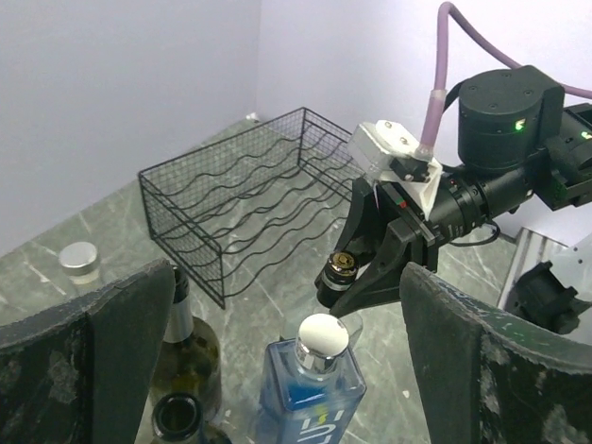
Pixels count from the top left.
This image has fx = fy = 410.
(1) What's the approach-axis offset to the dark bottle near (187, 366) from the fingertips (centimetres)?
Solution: 4.3 centimetres
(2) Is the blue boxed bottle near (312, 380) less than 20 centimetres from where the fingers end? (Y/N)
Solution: Y
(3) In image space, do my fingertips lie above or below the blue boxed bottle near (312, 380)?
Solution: Above
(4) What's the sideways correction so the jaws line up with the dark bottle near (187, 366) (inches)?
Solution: Left 3.7 inches
